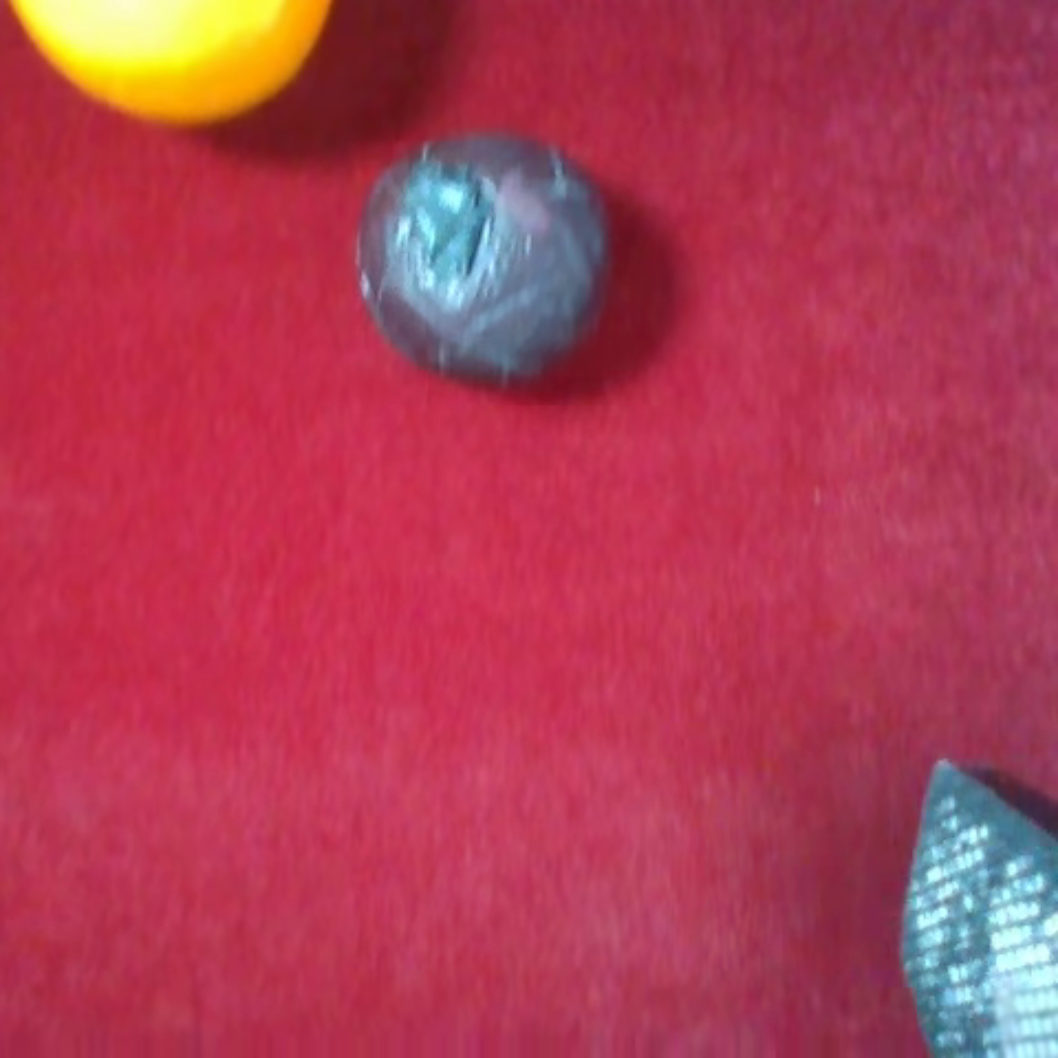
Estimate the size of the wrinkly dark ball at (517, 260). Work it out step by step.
Actual size ≈ 5.6 cm
Edge pixels: (358, 260), (607, 260)
Size in pixels = 607 − 358 = 249 px
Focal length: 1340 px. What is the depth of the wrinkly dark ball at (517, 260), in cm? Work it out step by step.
Depth = focal length × actual size ÷ size in pixels = 1340 × 5.6 ÷ 249 = 30.1 cm
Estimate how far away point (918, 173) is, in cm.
33.8
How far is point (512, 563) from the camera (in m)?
0.347
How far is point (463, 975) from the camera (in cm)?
35.5
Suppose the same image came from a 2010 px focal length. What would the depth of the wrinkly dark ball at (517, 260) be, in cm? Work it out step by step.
Depth = focal length × actual size ÷ size in pixels = 2010 × 5.6 ÷ 249 = 45.2 cm
